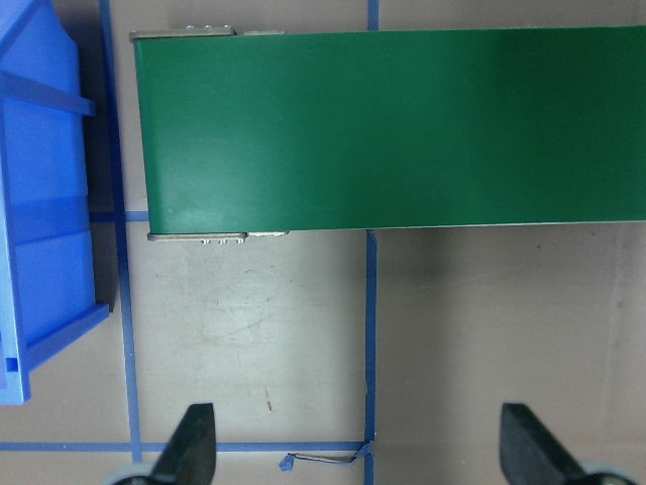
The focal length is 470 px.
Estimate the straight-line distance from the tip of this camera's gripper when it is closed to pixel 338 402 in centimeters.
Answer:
33.2

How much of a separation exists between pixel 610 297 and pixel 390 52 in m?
0.321

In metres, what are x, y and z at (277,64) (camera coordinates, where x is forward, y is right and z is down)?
(0.361, -0.037, -0.139)

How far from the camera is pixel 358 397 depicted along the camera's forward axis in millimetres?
475

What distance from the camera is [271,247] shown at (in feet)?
1.481

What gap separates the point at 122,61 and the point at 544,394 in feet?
1.702

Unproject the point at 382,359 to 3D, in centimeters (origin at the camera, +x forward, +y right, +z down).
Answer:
(46.9, 5.6, 11.5)

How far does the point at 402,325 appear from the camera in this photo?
0.464m

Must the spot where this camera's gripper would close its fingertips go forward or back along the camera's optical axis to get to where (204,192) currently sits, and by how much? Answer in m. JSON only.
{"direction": "forward", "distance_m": 0.214}

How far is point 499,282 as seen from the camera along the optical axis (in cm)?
45.7

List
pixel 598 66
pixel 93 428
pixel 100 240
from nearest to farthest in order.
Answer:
pixel 598 66
pixel 100 240
pixel 93 428

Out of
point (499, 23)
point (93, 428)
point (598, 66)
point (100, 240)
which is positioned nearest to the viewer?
point (598, 66)

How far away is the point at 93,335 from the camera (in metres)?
0.464

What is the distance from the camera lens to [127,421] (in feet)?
1.570

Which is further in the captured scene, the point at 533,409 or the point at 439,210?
the point at 533,409

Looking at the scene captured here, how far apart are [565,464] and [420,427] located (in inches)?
15.58

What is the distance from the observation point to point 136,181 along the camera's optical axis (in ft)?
1.447

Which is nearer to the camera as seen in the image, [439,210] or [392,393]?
[439,210]

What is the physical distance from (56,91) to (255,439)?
1.207 ft

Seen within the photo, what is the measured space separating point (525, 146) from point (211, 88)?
0.251 metres

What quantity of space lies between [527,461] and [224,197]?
299 millimetres

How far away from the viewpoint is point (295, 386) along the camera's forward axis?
473 millimetres

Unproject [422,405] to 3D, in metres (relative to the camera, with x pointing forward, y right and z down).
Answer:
(0.477, 0.098, 0.164)

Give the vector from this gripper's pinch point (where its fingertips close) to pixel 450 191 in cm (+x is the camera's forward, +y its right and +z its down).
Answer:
(21.4, 8.8, -10.0)

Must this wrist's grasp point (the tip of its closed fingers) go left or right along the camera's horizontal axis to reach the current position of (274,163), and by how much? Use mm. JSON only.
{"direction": "left", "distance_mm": 53}

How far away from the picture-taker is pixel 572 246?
0.451 m

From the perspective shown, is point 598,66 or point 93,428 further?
point 93,428
